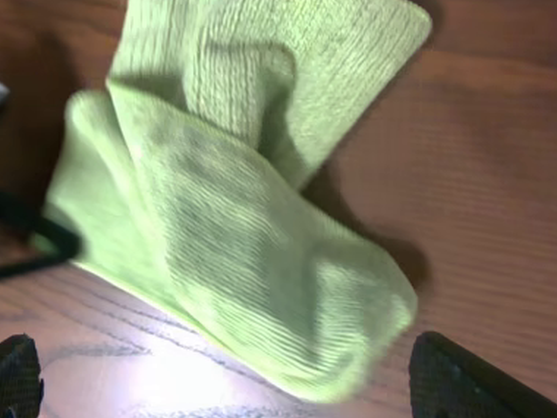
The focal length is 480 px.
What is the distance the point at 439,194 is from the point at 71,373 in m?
0.249

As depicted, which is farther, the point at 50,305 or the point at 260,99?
the point at 50,305

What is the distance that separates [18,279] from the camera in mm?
308

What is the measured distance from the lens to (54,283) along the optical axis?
11.88 inches

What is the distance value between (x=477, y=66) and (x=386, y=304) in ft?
0.419

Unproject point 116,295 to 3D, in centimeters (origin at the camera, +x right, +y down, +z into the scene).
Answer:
(-10.2, 5.5, 29.1)

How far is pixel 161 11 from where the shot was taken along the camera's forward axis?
258 millimetres

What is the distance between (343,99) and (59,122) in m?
0.187

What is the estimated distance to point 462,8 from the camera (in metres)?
0.252

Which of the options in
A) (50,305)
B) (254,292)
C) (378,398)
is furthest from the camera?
(50,305)

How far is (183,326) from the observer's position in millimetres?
282

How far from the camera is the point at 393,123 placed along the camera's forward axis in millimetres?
258

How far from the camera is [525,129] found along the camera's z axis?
0.805ft

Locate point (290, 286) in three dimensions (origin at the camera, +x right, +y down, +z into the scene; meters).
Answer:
(0.005, 0.035, 0.221)

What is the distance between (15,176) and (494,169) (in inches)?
11.60

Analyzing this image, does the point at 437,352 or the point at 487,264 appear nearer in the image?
the point at 437,352

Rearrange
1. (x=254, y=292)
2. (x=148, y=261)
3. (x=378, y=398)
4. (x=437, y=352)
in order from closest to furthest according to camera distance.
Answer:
(x=437, y=352) → (x=254, y=292) → (x=378, y=398) → (x=148, y=261)

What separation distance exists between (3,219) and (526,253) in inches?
10.93

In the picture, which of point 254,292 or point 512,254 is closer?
point 254,292

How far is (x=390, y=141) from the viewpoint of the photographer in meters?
0.258

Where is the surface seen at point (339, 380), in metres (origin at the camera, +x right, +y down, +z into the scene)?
(0.027, 0.078, 0.225)

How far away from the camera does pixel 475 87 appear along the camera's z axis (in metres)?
0.250

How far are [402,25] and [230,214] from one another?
5.08 inches
